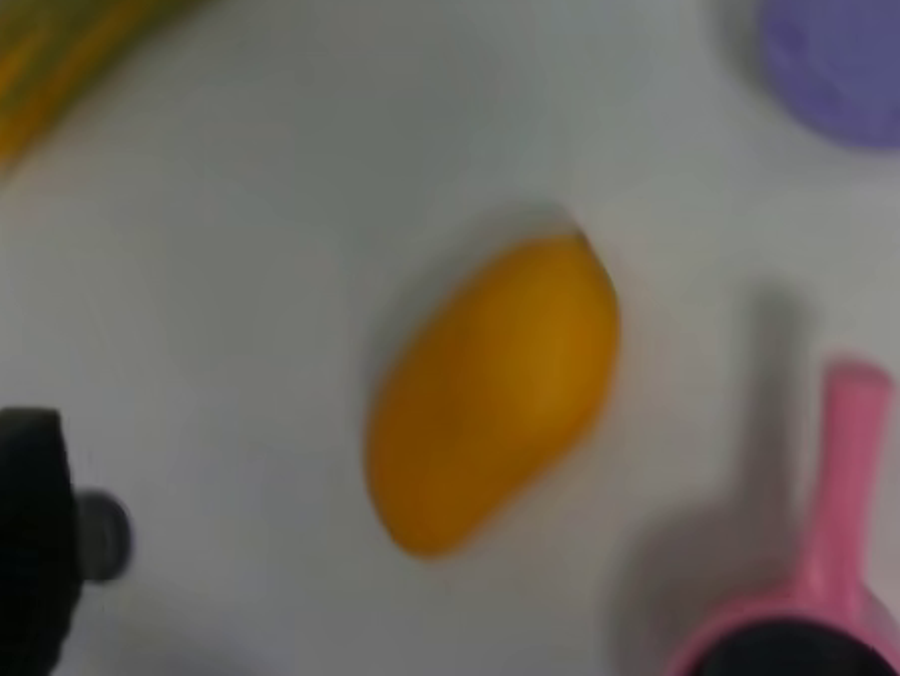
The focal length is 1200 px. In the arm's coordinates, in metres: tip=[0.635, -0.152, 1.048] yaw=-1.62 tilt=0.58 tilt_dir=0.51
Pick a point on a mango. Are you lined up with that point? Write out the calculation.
Mango: at (496, 394)
Going straight down, the gripper lands at: (849, 372)
Gap right in the picture ≈ -0.111 m
Gap up in the picture ≈ -0.006 m
Picture right, in the arm's axes = (cos(yaw), sin(yaw)) = (cos(-1.62), sin(-1.62)) = (-0.049, -0.999)
Picture up, in the arm's axes = (-sin(yaw), cos(yaw)) = (0.999, -0.049)
Move = gap right · picture right + gap up · picture up = -0.111 · (-0.049, -0.999) + (-0.006) · (0.999, -0.049) = (-0.001, 0.111) m
Target = tip + move = (0.635, -0.152) + (-0.001, 0.111) = (0.634, -0.041) m
Distance to move = √((-0.001)² + 0.111²) = 0.111 m
Lined up (within 0.02 m)? 0.111 ≥ 0.02, so no
